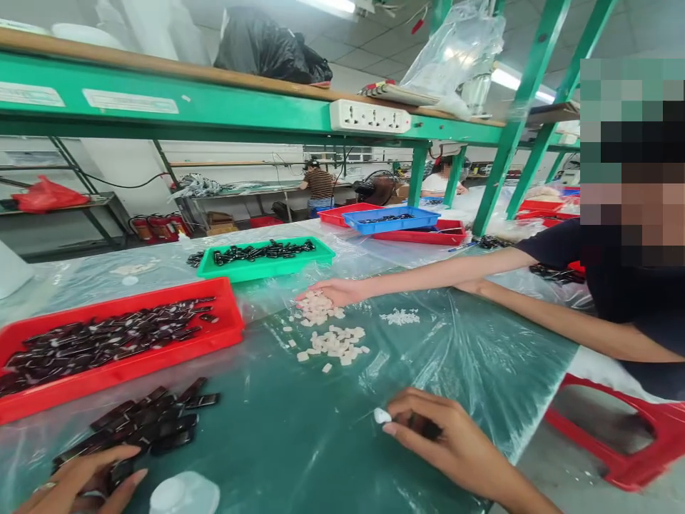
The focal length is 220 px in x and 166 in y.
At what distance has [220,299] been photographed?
1.770 ft

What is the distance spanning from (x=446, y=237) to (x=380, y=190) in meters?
0.983

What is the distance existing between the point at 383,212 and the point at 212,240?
794 millimetres

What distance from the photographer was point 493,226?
97.2cm

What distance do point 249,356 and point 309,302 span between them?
16.1 centimetres

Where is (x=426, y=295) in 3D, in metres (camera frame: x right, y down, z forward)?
(0.212, 0.129, 0.555)

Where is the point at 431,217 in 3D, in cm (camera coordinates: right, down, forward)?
(36.4, -21.3, 89.0)

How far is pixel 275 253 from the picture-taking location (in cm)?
80.0

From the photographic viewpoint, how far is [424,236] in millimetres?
855

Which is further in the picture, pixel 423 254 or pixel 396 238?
pixel 396 238

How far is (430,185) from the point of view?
2029mm

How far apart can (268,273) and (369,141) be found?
0.626 meters

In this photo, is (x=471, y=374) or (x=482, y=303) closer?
(x=471, y=374)

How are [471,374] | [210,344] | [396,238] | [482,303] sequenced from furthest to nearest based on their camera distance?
1. [396,238]
2. [482,303]
3. [210,344]
4. [471,374]

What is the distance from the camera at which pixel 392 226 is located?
0.865 m

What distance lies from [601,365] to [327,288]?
74.9 centimetres

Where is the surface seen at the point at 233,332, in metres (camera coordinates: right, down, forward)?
(-0.201, 0.184, 0.417)

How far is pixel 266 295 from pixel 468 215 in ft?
3.361

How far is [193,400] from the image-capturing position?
326 millimetres

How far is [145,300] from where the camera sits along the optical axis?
539 mm

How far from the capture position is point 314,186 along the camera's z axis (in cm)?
274.4

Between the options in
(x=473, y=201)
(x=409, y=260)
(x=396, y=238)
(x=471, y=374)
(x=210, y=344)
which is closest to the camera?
(x=471, y=374)
